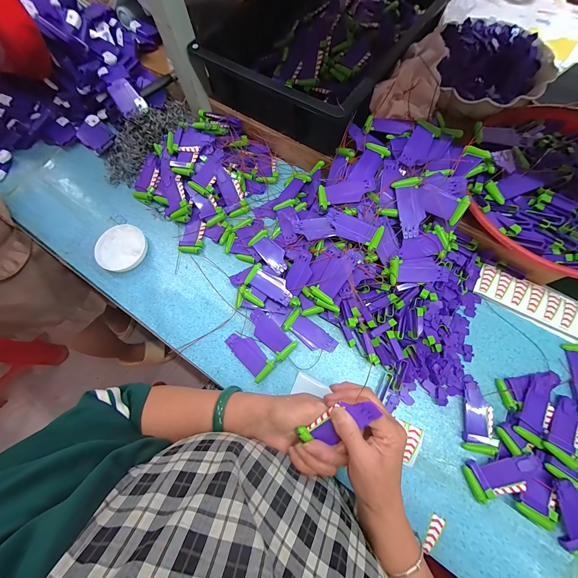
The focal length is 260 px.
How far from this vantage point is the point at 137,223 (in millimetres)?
518

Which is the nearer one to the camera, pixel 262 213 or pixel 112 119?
pixel 262 213

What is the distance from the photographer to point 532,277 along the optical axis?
418mm

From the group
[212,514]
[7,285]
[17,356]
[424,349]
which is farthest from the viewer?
[17,356]

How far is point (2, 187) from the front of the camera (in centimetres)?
56.0

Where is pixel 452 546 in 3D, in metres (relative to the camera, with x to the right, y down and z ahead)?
(0.211, 0.331, 0.331)

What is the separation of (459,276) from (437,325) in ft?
0.315

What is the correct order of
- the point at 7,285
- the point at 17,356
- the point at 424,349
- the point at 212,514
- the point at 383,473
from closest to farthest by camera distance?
the point at 212,514
the point at 383,473
the point at 424,349
the point at 7,285
the point at 17,356

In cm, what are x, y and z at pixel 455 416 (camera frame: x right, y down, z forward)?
(24.5, 18.7, 37.7)

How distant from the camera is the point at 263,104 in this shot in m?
0.454

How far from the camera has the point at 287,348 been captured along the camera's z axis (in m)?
0.408

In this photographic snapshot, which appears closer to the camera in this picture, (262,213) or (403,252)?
(403,252)

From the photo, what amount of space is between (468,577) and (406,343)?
0.289m

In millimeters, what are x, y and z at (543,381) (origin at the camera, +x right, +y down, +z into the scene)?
(371, 134, 375)

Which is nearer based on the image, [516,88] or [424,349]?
[424,349]

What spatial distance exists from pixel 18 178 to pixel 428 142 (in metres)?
0.839

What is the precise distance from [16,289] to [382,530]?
773mm

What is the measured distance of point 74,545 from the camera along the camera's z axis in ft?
0.544

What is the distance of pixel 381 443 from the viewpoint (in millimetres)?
259

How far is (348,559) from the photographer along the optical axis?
224 millimetres

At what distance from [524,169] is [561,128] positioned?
0.159 meters

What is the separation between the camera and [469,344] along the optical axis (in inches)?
15.97
